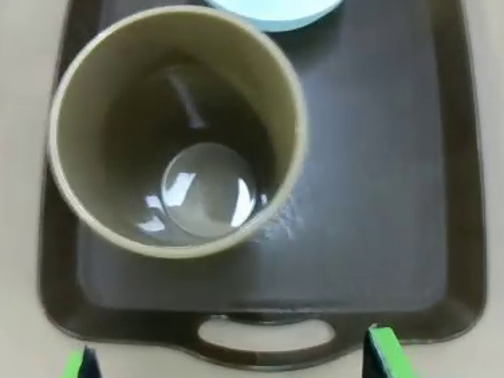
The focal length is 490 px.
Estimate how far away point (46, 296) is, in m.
0.28
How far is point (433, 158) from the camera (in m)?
0.33
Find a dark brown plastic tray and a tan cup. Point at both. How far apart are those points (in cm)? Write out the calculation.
Dark brown plastic tray: at (377, 240), depth ≈ 32.1 cm
Tan cup: at (177, 133), depth ≈ 30.0 cm
Offset across the image ≈ 14.7 cm
Depth offset = 32.1 - 30.0 = 2.1 cm
Total distance = sqrt(offset across the image^2 + depth offset^2) = sqrt(14.7^2 + 2.1^2) = 14.8 cm
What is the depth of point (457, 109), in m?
0.33
